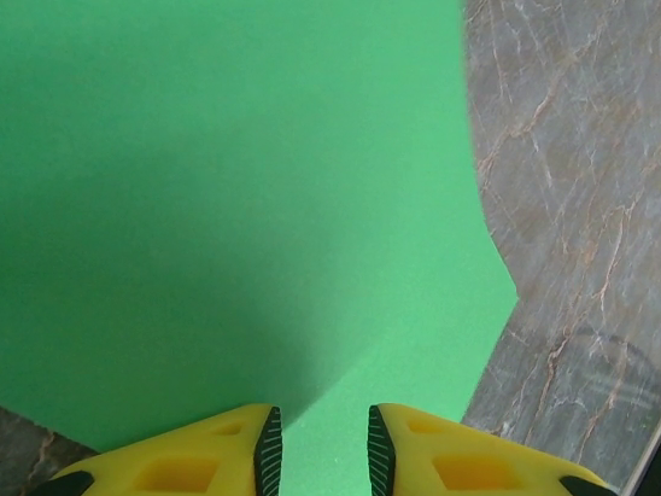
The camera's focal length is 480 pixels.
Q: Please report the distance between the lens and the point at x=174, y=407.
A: I'd estimate 8.0 centimetres.
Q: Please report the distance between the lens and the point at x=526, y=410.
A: I'd estimate 17.3 centimetres.
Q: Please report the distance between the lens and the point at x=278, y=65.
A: I'd estimate 8.5 centimetres.
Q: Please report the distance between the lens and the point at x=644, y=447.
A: I'd estimate 28.9 centimetres.
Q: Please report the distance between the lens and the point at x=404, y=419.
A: I'd estimate 8.1 centimetres.
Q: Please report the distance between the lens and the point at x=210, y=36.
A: I'd estimate 7.6 centimetres.
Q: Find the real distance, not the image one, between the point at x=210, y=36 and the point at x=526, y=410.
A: Looks like 16.2 centimetres.
